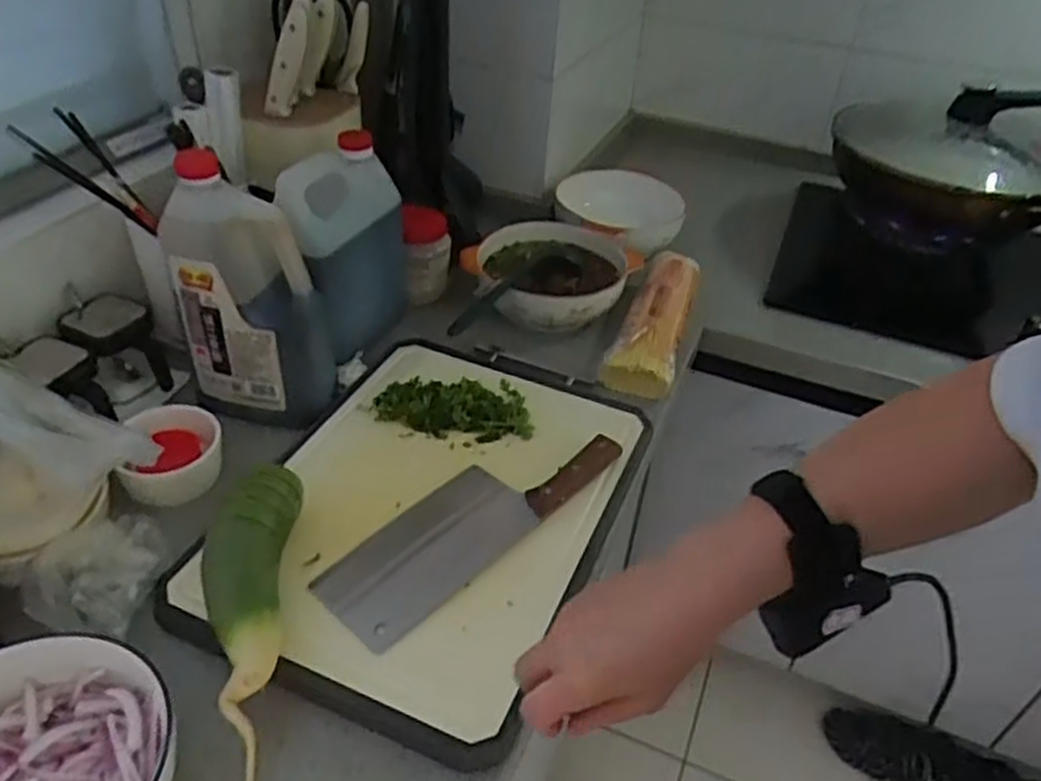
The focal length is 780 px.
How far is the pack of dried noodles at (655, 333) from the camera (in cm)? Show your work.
Opposite edges: (673, 251), (629, 394)
True size ≈ 17.8 cm
Size in the image = √((673 - 629)² + (394 - 251)²) = 150 px
Distance from the camera = focal length · true size / size in the image = 780 · 17.8 / 150 = 92.6 cm
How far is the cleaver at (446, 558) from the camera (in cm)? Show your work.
Opposite edges: (353, 633), (600, 435)
True size ≈ 28.3 cm
Size in the image = √((600 - 353)² + (633 - 435)²) = 317 px
Distance from the camera = focal length · true size / size in the image = 780 · 28.3 / 317 = 69.6 cm
